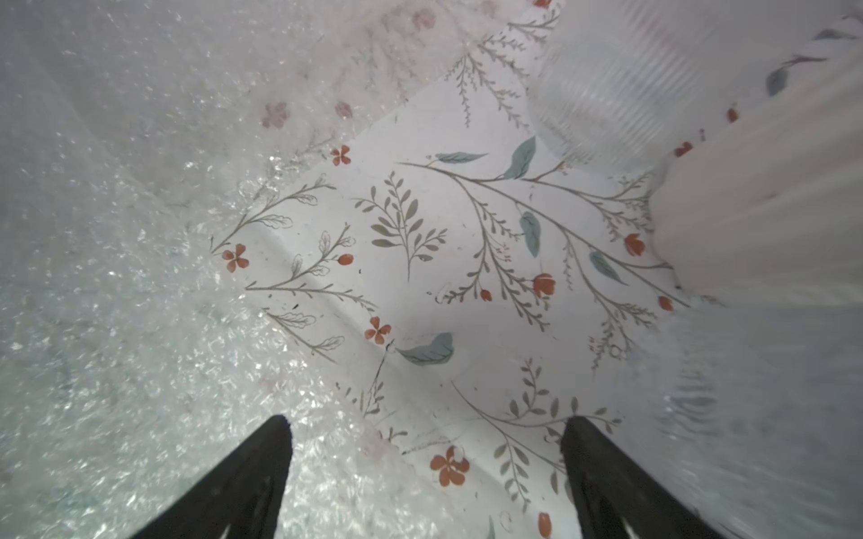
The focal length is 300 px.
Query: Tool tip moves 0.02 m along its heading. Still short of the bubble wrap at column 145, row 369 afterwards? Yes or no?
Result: Yes
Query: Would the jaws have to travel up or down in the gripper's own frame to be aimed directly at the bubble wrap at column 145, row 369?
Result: Down
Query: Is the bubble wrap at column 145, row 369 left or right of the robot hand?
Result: Left
